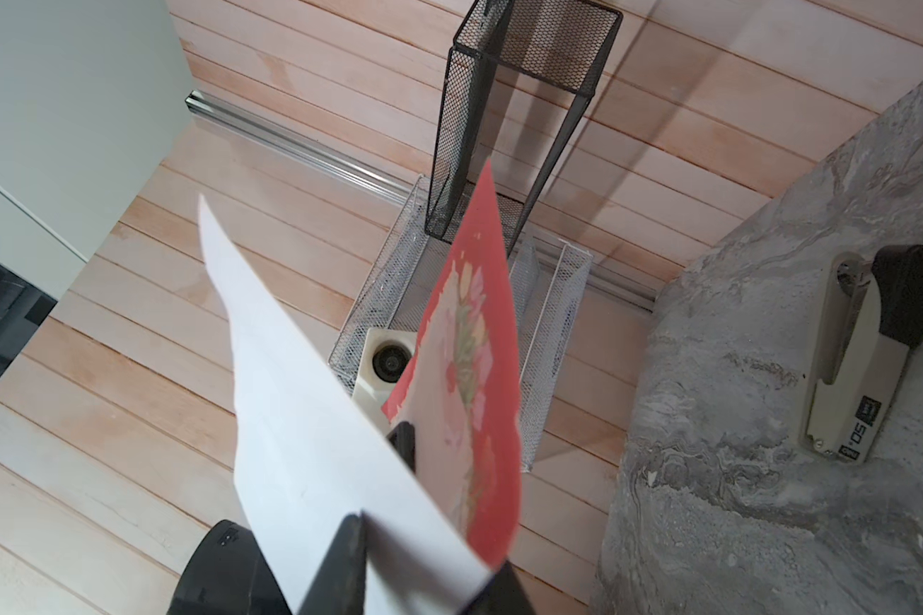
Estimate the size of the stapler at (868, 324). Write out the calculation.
Physical span ≈ 14.6 cm
Opposite edges: (828, 458), (893, 245)
Span in the image = √((893 − 828)² + (458 − 245)²) = 223 px
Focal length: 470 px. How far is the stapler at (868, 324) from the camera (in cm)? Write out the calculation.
Depth = focal length × physical span / span in the image = 470 × 14.6 / 223 = 30.8 cm
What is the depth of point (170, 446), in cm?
73.8
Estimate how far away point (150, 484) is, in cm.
71.6
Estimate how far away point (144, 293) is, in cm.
83.4
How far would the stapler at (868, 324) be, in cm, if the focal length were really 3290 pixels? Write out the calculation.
Depth = focal length × physical span / span in the image = 3290 × 14.6 / 223 = 215.4 cm
